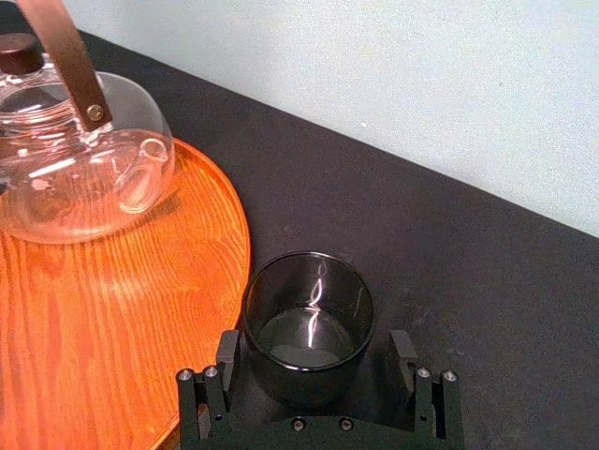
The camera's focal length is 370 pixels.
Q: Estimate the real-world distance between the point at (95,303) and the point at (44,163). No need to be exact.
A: roughly 9 cm
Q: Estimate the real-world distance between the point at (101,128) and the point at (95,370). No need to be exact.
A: roughly 14 cm
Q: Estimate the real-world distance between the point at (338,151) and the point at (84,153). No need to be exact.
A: roughly 22 cm
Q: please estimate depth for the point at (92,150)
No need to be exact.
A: roughly 23 cm
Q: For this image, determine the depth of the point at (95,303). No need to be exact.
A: roughly 24 cm
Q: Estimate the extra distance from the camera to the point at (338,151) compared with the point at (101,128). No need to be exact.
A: roughly 14 cm
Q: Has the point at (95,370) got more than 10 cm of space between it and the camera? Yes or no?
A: yes
